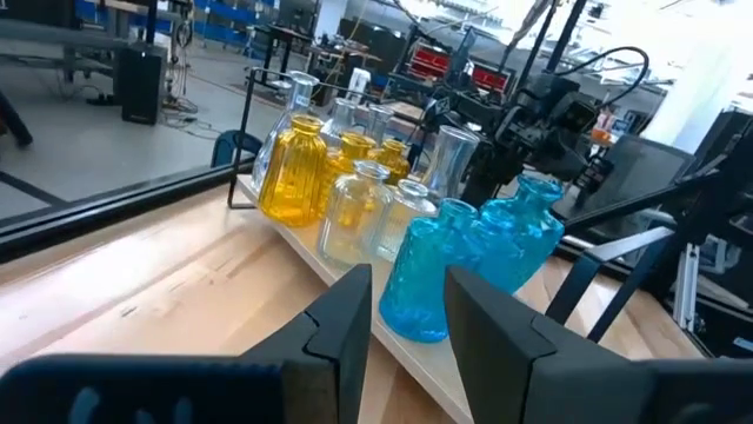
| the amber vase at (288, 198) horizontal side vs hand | left |
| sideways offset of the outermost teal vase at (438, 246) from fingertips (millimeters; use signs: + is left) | -34 |
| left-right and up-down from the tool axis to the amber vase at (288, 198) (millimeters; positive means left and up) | [106, -65] |
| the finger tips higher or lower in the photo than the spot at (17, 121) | lower |
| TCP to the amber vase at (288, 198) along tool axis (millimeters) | 285 |
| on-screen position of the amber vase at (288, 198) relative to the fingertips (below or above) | above |
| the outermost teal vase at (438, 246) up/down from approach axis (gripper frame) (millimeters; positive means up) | -65 |
